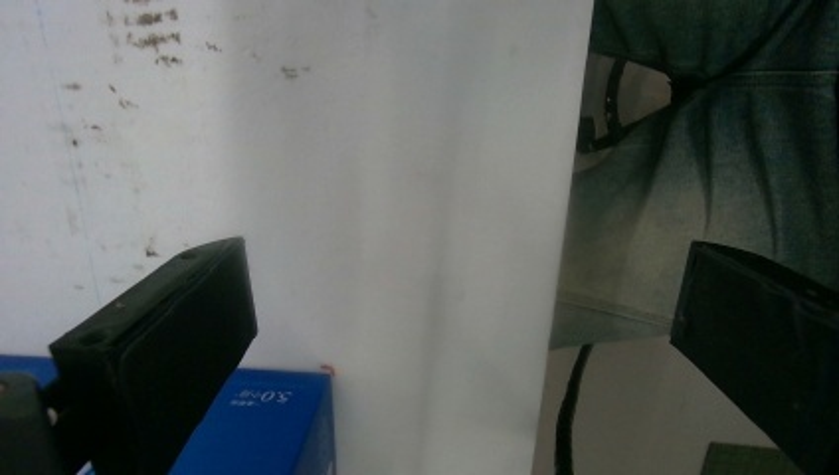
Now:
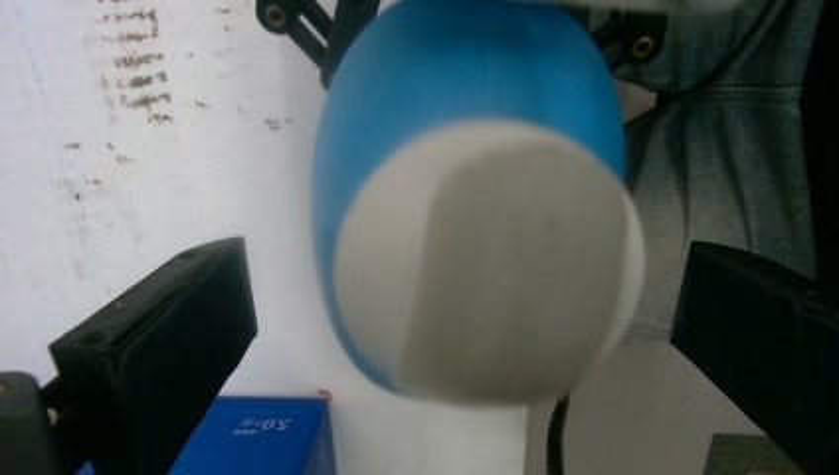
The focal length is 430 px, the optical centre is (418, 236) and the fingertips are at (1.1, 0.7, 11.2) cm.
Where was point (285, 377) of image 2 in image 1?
[287, 348]
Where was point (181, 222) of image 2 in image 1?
[184, 176]
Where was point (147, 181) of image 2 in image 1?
[150, 129]
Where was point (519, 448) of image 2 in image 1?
[529, 441]
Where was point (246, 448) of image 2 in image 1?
[244, 420]
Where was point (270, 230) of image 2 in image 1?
[277, 190]
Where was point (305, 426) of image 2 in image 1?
[306, 401]
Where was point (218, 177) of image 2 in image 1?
[227, 128]
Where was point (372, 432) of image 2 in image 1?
[375, 412]
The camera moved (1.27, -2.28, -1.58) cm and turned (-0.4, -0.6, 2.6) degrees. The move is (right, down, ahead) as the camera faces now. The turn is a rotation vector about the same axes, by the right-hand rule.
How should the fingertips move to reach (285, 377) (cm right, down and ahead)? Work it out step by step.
In image 1: (287, 348)
Lens distortion: small
With the camera's turn undone = (287, 348) rotated by (0.4, 0.6, -2.6) degrees = (297, 350)
Disparity in y = 350 - 377 = -27 px
Pixels from centre = 350 - 236 = 114 px
Depth = (focal length * move down - pixels from centre * move ahead) / disparity = (430 * (-2.28) - 114 * (-1.58)) / (-27) = (-980.4 - (-180.12)) / (-27) = -800.28 / (-27) = 29.6 cm
Right of the camera = (x - centre x) * depth / focal length = (285 - 418) * 29.6 / 430 = -9.2 cm
Down from the camera = (y - centre y) * depth / focal length = (377 - 236) * 29.6 / 430 = 9.7 cm
Offset = (right, down, depth) - fingertips = (-9.2, 9.7, 29.6) - (1.1, 0.7, 11.2) = (-10.3, 9.0, 18.4) cm
Would closing now pinch that exact spot? no
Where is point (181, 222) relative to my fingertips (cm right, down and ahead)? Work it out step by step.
In image 1: (184, 176)
Lens distortion: small
With the camera's turn undone = (184, 176) rotated by (0.4, 0.6, -2.6) degrees = (187, 184)
Disparity in y = 184 - 222 = -38 px
Pixels from centre = 184 - 236 = -52 px
Depth = (focal length * move down - pixels from centre * move ahead) / disparity = (430 * (-2.28) - (-52) * (-1.58)) / (-38) = (-980.4 - 82.16) / (-38) = -1062.56 / (-38) = 28.0 cm
Right of the camera = (x - centre x) * depth / focal length = (181 - 418) * 28.0 / 430 = -15.4 cm
Down from the camera = (y - centre y) * depth / focal length = (222 - 236) * 28.0 / 430 = -0.9 cm
Offset = (right, down, depth) - fingertips = (-15.4, -0.9, 28.0) - (1.1, 0.7, 11.2) = (-16.5, -1.6, 16.8) cm
Would closing now pinch that exact spot? no
